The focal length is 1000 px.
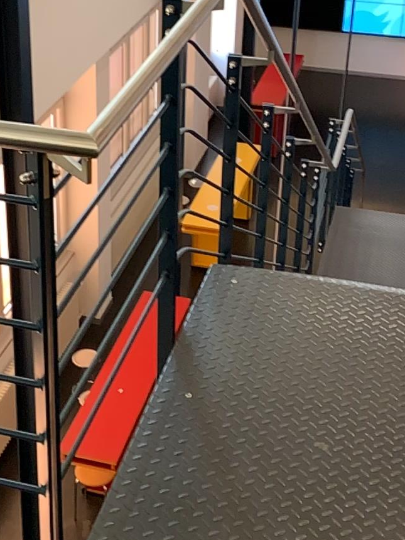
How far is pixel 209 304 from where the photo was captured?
297cm

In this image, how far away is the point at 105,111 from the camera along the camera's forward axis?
71.1 inches

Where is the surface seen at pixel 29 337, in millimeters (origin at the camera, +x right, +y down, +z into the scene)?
(-334, 131, 1945)

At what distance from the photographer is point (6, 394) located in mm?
2134

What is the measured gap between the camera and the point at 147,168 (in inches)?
99.5

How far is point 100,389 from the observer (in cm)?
234

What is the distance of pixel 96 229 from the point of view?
2.11 m

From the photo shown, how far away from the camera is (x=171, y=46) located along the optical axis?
219 cm

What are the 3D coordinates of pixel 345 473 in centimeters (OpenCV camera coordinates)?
(33, 46, 238)

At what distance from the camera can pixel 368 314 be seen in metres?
2.99

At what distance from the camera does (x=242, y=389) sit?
2.64 metres
